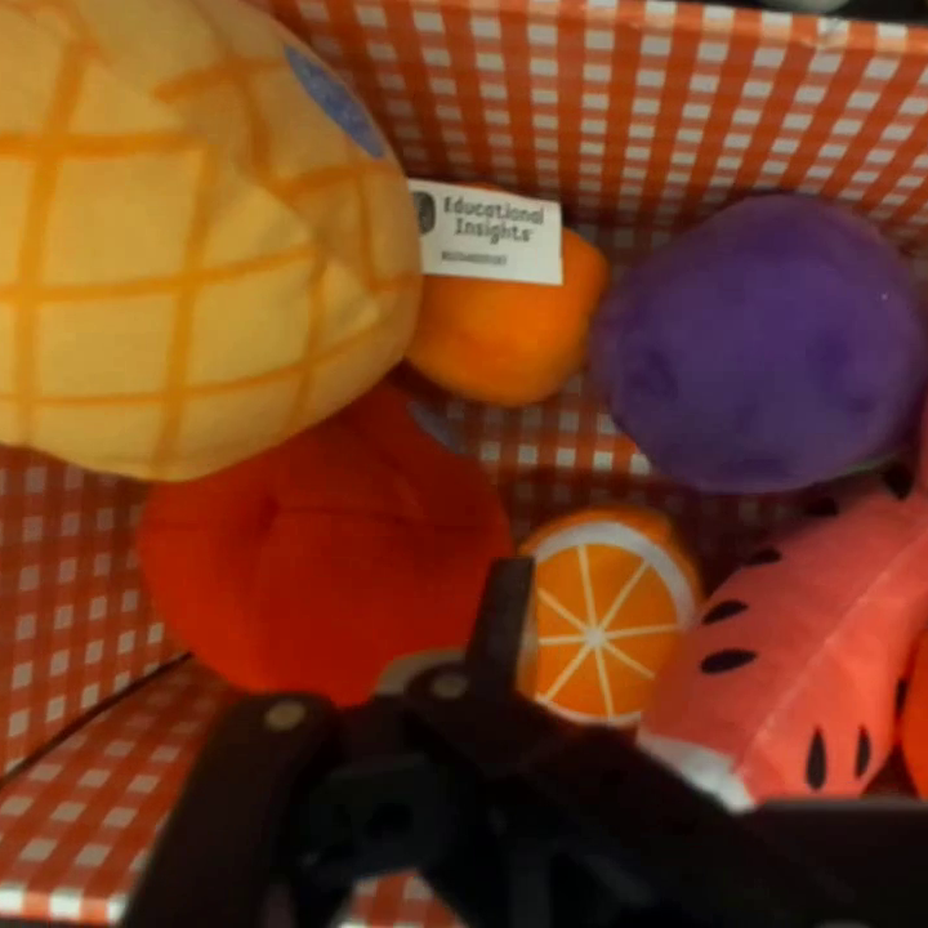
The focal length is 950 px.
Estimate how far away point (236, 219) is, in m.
0.13
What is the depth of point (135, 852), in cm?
19.1
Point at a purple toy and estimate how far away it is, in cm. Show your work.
Position in the image: (762, 358)
Edge pixels: (613, 415), (913, 285)
Size in the image = sqrt((913 - 613)^2 + (415 - 285)^2) = 327 px
Actual size ≈ 7.4 cm
Distance from the camera = focal length * actual size / size in the image = 950 * 7.4 / 327 = 21.5 cm
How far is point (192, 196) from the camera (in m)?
0.13
